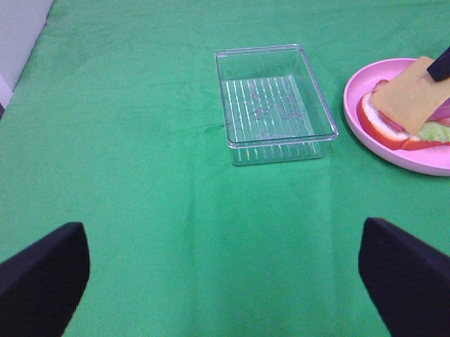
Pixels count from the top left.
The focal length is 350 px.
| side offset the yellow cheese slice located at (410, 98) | 242 millimeters right |
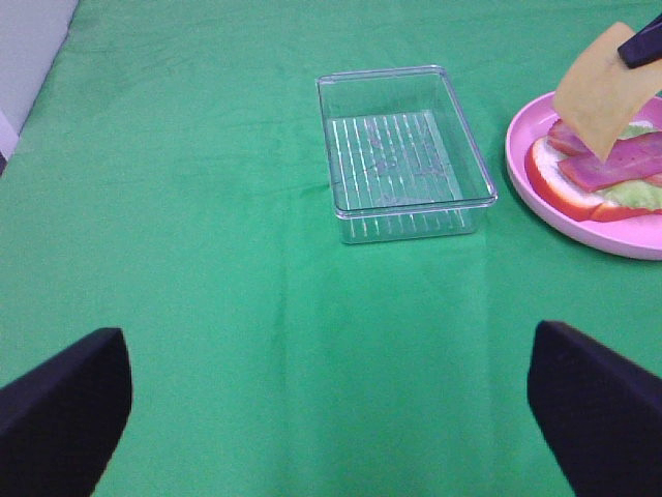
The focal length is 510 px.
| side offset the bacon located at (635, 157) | 280 millimeters right |
